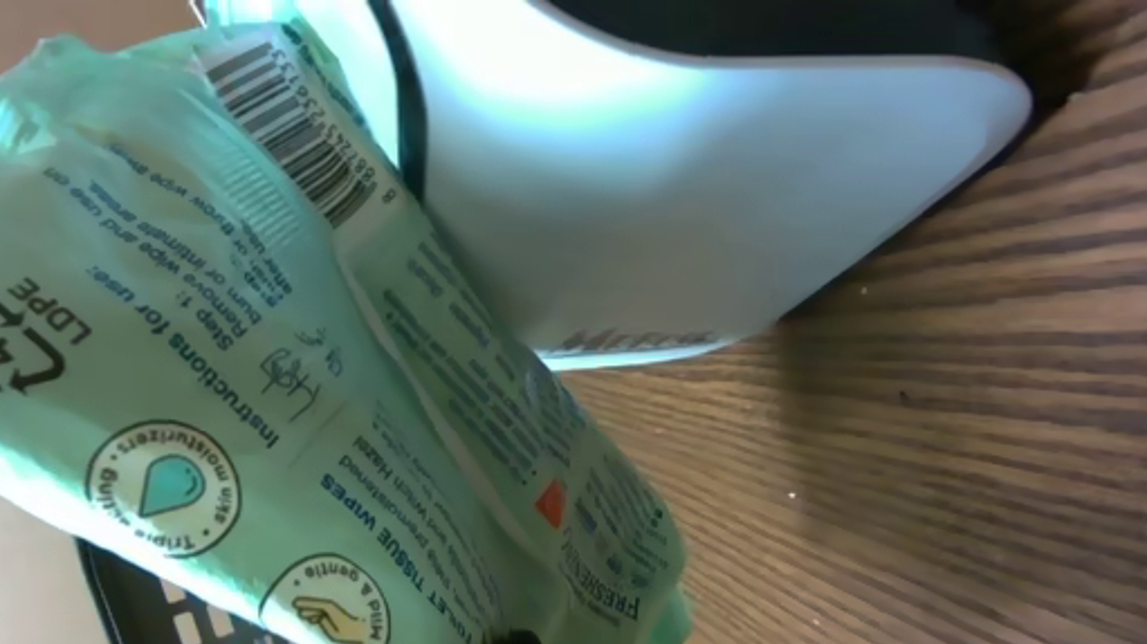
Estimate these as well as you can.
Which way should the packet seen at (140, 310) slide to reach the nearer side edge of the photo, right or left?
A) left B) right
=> A
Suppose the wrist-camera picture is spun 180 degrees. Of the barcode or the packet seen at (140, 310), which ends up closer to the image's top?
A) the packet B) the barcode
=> A
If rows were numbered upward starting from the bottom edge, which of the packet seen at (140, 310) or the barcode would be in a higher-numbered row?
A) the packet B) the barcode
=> B
